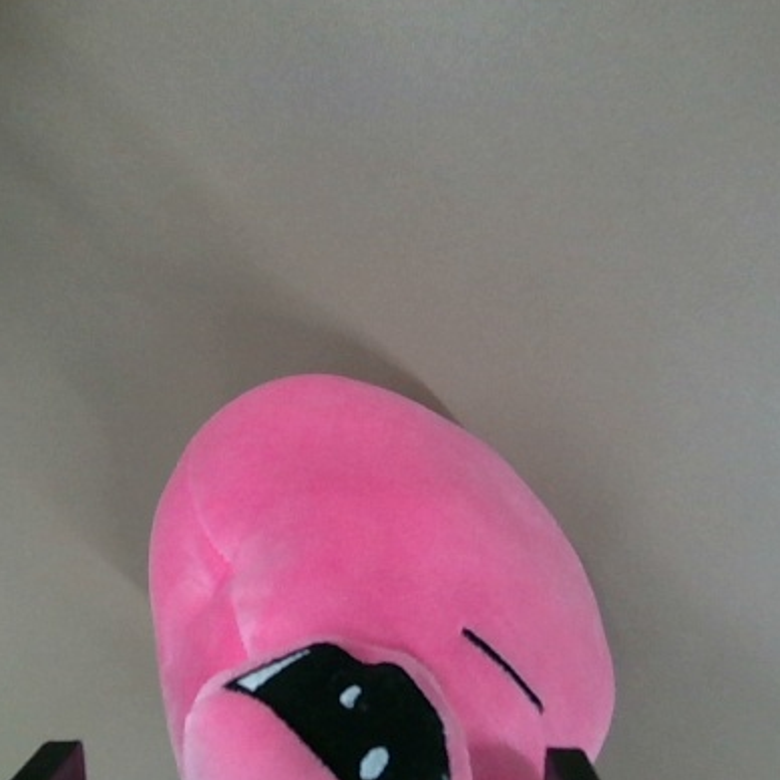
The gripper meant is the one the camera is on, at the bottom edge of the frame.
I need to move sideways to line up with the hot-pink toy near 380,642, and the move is 1.3 centimeters right.
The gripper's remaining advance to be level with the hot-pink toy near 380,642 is 2.8 centimeters.
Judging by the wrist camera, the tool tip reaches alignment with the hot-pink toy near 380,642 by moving up.
